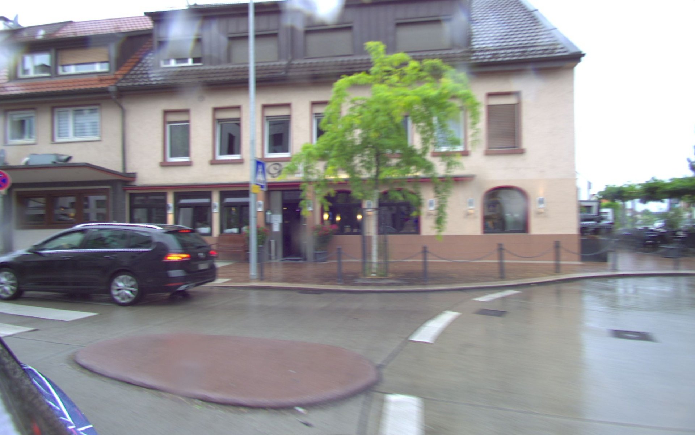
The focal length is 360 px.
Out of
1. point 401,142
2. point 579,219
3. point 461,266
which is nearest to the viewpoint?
point 401,142

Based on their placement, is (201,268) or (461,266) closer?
(201,268)

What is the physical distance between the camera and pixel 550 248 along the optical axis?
12.0 meters

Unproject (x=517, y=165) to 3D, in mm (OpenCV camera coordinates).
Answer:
(5925, -1684, 12217)

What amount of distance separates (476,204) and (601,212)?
1324 cm

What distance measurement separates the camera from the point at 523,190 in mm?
12315

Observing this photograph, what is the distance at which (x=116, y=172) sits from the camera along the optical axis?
13.1 meters

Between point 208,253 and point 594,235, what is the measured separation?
12035 millimetres

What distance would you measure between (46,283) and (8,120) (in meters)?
12.8

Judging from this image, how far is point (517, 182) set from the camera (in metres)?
12.2

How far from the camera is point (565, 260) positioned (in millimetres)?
11768

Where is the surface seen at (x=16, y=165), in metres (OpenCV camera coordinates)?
(-13.27, -2.00, 14.70)

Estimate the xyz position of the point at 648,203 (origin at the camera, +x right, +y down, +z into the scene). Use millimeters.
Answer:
(16214, -673, 19128)

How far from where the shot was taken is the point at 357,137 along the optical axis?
8565 millimetres

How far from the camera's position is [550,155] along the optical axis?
476 inches

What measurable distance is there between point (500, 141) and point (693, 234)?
10.3 metres

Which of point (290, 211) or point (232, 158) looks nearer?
point (232, 158)

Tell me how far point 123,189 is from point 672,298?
809 inches

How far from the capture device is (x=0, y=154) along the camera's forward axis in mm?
14154

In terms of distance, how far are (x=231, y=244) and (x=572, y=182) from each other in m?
11.9

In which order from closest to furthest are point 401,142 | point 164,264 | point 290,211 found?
point 164,264, point 401,142, point 290,211

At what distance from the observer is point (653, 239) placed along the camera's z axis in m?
15.0

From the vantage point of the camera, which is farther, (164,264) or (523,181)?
(523,181)
